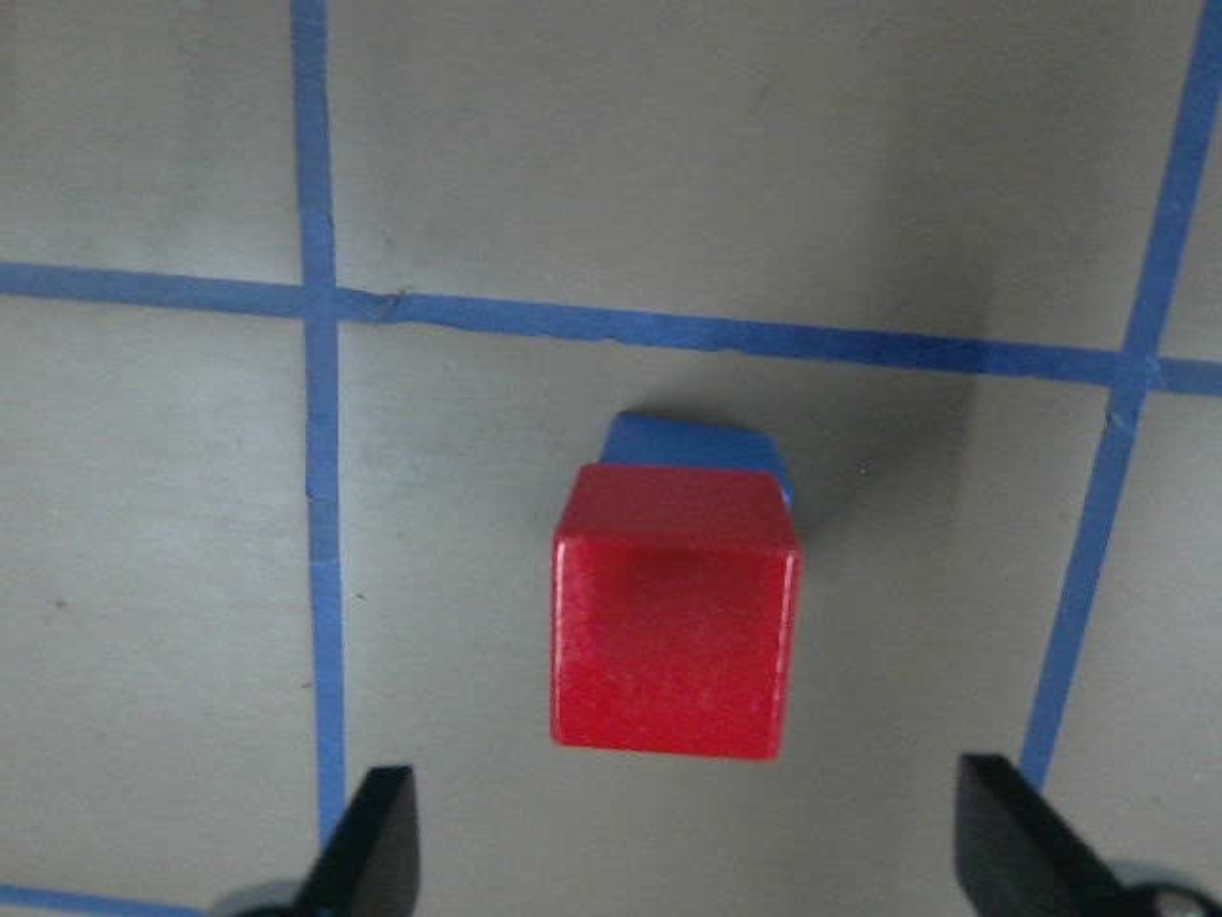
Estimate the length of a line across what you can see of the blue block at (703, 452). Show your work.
Real size ≈ 5.3 cm
Opposite edges: (609, 429), (787, 474)
Size in the image = √((787 − 609)² + (474 − 429)²) = 184 px
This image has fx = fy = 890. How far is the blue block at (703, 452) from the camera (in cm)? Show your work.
Distance from the camera = focal length × real size / size in the image = 890 × 5.3 / 184 = 25.6 cm
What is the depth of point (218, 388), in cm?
27.5
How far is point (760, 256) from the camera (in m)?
0.252
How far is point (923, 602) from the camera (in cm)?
28.0
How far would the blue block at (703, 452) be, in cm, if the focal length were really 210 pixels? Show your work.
Distance from the camera = focal length × real size / size in the image = 210 × 5.3 / 184 = 6.0 cm
